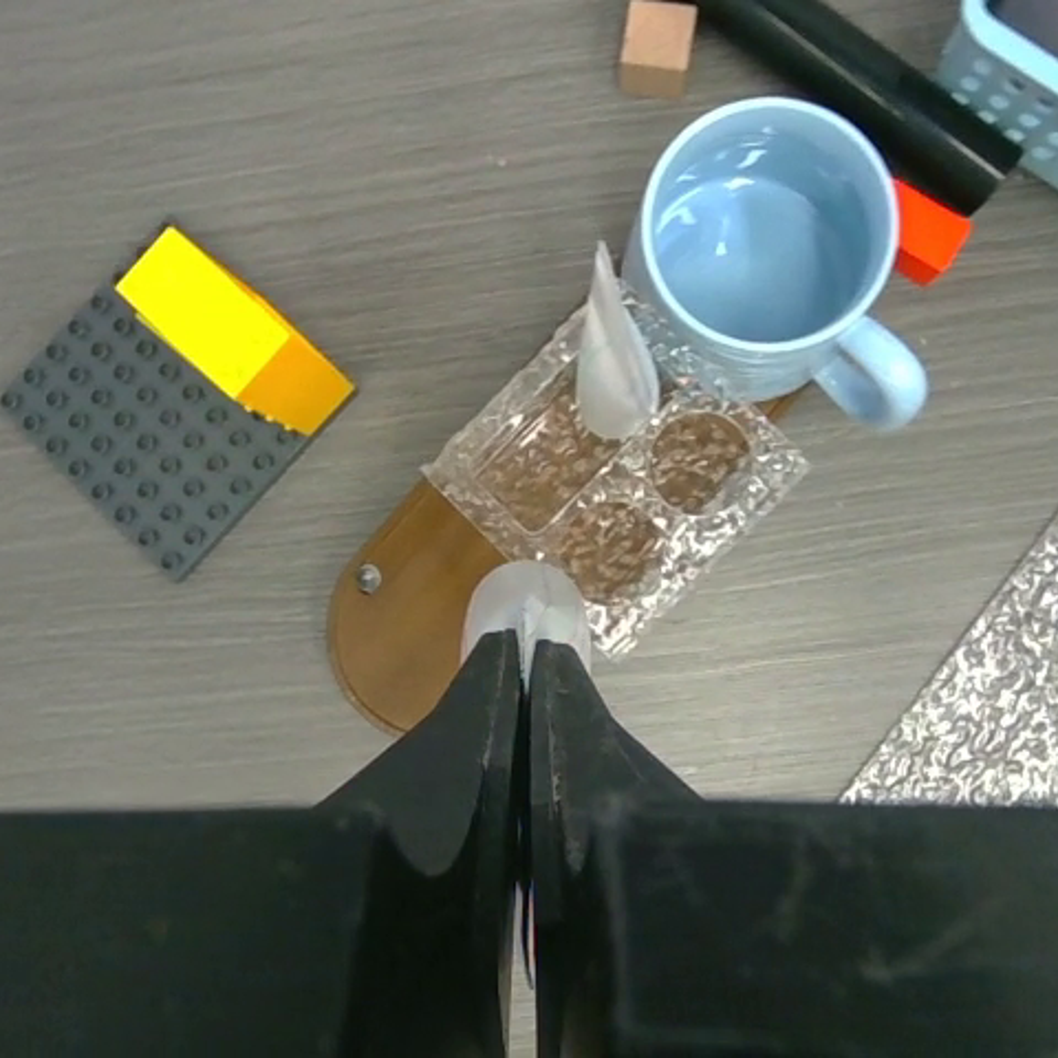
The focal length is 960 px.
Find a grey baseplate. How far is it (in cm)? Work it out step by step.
Position in the image: (170, 457)
Edge pixels: (56, 338), (243, 512)
Span in the image = sqrt((243 - 56)**2 + (512 - 338)**2) = 255 px
Physical span ~ 12.6 cm
Depth = focal length * physical span / span in the image = 960 * 12.6 / 255 = 47.4 cm
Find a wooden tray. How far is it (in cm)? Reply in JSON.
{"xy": [391, 629], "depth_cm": 42.5}
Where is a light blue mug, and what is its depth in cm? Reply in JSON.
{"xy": [768, 225], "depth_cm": 41.2}
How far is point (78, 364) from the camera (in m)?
0.453
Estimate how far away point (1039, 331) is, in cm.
43.7
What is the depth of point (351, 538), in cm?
45.5
